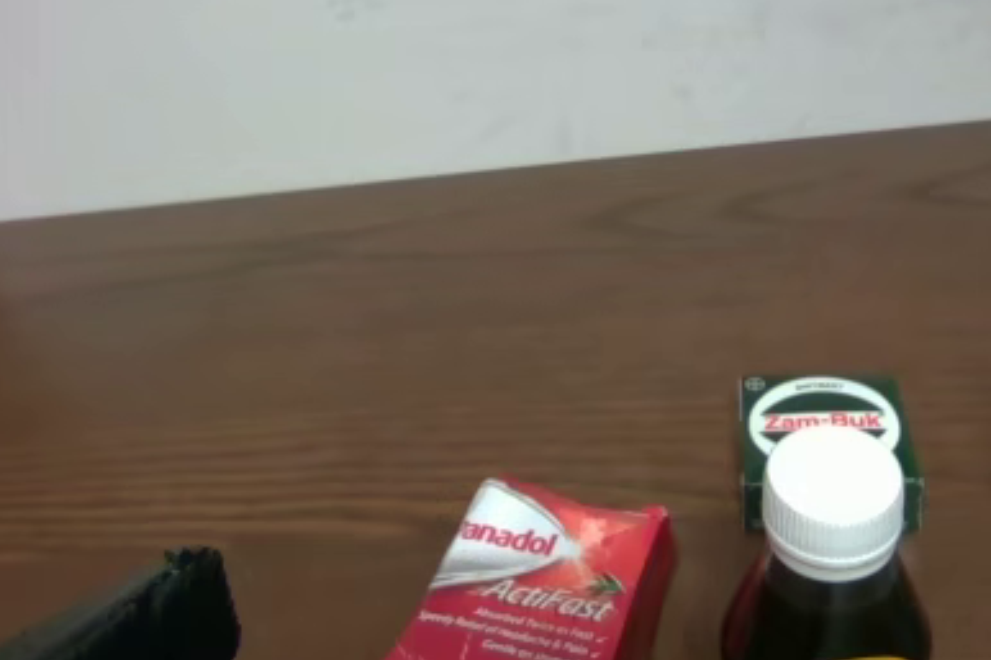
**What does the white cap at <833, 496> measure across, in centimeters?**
2.9cm wide.

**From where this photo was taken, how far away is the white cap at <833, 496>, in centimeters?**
17.7cm.

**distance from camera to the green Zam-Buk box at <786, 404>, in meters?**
It's 0.328m away.

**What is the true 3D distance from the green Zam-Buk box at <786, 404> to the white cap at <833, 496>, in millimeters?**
Around 153mm.

